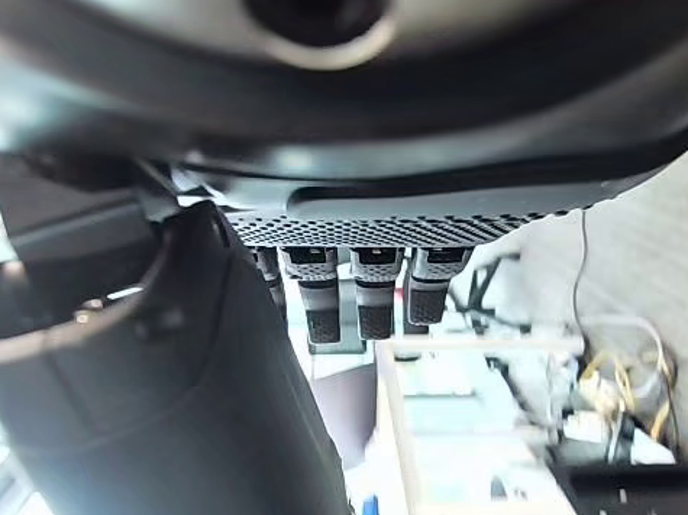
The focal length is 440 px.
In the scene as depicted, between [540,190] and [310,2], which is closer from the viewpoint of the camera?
[310,2]

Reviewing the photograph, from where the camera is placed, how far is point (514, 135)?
0.054m

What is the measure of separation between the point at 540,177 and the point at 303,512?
0.201ft

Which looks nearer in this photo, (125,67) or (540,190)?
(125,67)

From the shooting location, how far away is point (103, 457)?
0.049 metres

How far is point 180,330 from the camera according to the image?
0.051 metres

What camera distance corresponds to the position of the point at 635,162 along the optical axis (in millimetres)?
63

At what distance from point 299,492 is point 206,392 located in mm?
24

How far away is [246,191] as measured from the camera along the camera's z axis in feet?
0.201

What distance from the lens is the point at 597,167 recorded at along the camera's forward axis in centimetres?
6.3

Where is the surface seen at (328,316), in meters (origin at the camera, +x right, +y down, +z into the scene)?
(-0.007, 0.024, 0.178)

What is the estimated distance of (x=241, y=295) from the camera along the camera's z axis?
0.197ft

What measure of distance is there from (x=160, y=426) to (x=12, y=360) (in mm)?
16

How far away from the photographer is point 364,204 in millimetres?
68

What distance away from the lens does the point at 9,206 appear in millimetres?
51

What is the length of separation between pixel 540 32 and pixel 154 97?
4.1 cm

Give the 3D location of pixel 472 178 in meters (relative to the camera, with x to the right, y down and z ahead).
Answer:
(0.019, -0.011, 0.064)

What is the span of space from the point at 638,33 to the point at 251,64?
1.63 inches

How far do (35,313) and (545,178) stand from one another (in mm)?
69

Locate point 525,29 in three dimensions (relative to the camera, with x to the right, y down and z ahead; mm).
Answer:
(19, -24, 47)
